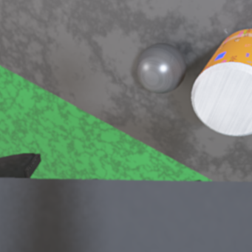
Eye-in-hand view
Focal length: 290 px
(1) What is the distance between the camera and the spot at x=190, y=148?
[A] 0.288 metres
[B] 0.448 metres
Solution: B
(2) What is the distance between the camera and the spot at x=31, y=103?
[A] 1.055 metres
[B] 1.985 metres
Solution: B
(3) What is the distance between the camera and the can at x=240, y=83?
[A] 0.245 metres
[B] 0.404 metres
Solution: A
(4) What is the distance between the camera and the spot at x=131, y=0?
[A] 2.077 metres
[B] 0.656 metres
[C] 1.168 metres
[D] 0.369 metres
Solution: D
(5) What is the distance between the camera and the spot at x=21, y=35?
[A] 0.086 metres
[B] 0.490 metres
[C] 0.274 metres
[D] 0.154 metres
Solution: B
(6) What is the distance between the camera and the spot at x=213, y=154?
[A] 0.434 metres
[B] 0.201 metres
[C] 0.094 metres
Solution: A
